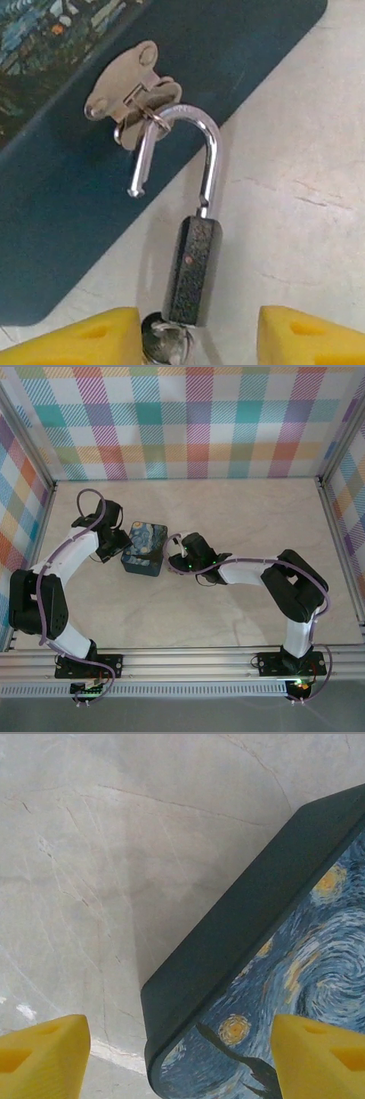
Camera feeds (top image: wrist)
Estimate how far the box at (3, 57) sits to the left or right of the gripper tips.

left: 43 millimeters

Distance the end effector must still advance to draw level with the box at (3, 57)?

31 millimeters

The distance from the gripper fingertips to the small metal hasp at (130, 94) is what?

54 millimeters

